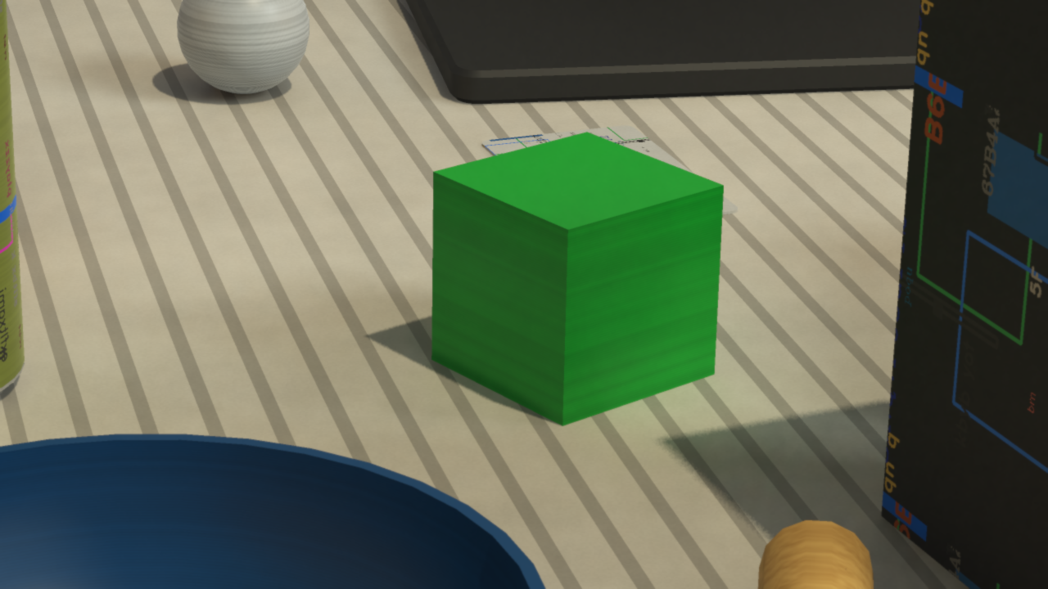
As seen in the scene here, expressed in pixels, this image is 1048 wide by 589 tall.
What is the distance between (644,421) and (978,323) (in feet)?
0.41

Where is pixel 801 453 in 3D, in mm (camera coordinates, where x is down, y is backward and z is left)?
(40, -703, -70)

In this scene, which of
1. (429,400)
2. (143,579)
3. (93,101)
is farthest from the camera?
(93,101)

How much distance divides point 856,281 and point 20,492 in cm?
30.6

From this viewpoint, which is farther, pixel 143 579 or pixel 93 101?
pixel 93 101

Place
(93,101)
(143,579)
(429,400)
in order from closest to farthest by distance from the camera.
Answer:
(143,579) < (429,400) < (93,101)

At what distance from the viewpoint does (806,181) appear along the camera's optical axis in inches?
35.07

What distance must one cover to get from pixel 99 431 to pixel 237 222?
0.15 meters

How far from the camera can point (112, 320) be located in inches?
30.46

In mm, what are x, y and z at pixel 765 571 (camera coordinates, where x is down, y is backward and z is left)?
(60, -603, -52)

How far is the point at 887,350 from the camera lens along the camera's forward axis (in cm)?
76.5

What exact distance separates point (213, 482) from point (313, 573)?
0.03 m

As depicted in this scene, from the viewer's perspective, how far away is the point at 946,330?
630mm

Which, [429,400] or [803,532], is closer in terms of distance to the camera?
[803,532]

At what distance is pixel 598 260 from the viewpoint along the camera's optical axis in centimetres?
70.5

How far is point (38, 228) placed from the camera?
0.84 metres

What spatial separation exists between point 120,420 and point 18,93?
0.897ft

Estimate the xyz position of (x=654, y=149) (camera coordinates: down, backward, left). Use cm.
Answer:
(-4.7, -91.4, -4.3)

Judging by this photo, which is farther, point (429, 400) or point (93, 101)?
point (93, 101)

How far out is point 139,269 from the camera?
2.654ft

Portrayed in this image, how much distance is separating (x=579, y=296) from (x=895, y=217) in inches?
7.41

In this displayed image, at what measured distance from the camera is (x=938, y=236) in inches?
24.72

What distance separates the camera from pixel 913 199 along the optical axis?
636mm
